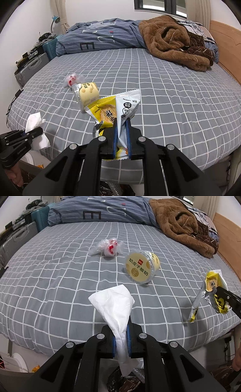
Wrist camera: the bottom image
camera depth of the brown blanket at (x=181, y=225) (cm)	53
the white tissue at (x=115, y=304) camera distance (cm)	11
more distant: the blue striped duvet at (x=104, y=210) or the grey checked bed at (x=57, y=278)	blue striped duvet
